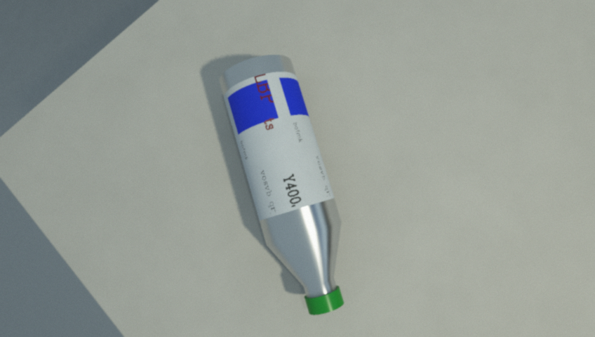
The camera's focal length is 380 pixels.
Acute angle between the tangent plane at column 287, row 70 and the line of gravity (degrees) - 35°
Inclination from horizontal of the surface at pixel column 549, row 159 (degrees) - 0°
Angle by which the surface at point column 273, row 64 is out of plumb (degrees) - 58°
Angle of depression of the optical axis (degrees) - 84°
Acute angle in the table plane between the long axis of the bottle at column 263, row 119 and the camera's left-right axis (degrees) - 73°
